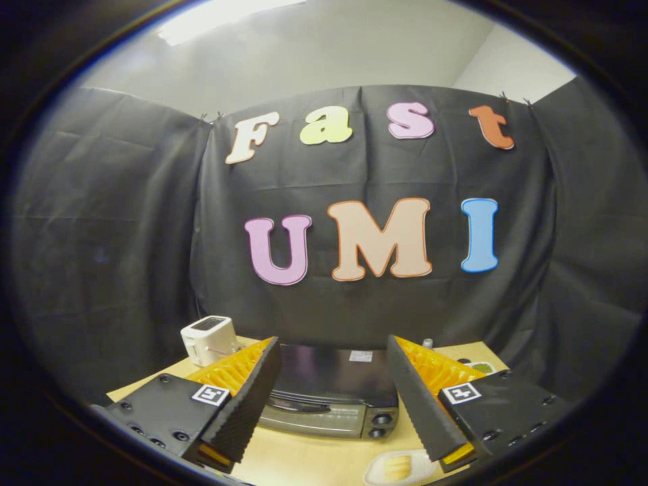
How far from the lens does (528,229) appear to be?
1.902ft

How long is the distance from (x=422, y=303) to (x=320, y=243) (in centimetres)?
45.0

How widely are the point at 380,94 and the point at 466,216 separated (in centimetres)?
70.4

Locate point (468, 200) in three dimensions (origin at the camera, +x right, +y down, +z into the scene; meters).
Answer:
(0.513, -0.181, 0.656)

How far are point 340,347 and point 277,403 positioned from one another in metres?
0.558

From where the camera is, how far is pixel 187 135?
0.897 meters

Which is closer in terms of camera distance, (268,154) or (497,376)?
(497,376)

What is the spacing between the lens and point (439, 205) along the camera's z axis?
68.6 cm

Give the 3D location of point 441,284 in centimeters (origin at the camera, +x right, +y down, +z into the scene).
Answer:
(41.4, 16.7, 69.3)

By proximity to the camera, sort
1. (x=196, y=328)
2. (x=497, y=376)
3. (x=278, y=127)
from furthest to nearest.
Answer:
(x=278, y=127)
(x=196, y=328)
(x=497, y=376)

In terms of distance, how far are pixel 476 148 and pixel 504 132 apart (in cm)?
22.3

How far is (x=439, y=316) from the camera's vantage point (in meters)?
0.695

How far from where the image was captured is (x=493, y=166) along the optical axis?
0.617 metres

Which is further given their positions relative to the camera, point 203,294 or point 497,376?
point 203,294

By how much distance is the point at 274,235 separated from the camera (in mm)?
862

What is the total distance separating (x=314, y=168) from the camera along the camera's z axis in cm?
81.4

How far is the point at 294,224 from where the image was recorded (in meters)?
0.829

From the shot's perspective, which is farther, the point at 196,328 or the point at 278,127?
the point at 278,127

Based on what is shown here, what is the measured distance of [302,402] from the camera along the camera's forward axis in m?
0.280

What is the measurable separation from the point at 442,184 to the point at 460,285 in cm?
42.2

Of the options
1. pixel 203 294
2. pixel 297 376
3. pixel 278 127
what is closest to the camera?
pixel 297 376

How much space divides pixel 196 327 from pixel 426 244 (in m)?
0.906

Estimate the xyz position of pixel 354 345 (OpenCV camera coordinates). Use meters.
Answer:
(0.112, 0.465, 0.778)
